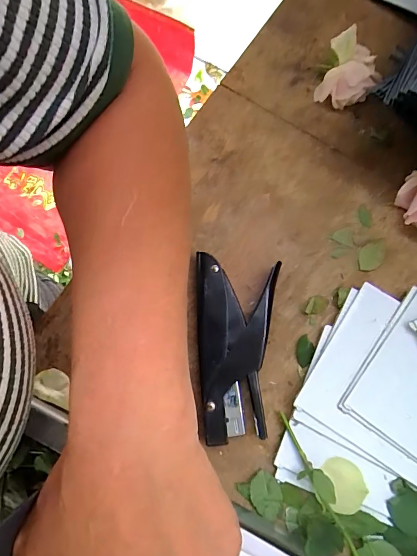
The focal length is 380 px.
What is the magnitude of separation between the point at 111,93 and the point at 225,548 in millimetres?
215

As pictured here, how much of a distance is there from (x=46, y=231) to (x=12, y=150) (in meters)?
1.127

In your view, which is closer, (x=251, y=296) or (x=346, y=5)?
(x=251, y=296)

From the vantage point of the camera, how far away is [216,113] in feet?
1.213

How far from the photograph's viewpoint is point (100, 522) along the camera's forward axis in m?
0.150

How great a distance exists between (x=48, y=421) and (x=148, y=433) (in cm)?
18.2

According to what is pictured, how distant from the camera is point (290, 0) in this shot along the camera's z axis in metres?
0.391

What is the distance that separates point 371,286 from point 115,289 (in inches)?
9.25

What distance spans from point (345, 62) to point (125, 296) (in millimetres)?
320

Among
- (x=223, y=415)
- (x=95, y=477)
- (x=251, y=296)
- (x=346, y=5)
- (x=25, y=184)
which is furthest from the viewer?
(x=25, y=184)

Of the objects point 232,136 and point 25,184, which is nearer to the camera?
point 232,136

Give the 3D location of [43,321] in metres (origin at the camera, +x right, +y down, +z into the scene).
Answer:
(-0.147, 0.039, 0.338)

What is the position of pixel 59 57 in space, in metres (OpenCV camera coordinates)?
(-0.063, -0.093, 0.159)

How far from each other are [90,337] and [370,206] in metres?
0.285

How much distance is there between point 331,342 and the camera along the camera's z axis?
31.6 cm

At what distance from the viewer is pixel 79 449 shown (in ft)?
0.510

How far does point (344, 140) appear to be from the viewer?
1.186 ft

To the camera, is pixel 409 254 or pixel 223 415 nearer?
pixel 223 415

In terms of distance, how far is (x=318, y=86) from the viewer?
36.7 cm

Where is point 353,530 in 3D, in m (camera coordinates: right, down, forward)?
(0.111, 0.192, 0.289)

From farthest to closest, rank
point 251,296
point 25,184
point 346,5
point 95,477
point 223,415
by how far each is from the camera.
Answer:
point 25,184
point 346,5
point 251,296
point 223,415
point 95,477

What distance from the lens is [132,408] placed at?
0.156 meters

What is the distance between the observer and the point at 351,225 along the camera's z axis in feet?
1.125
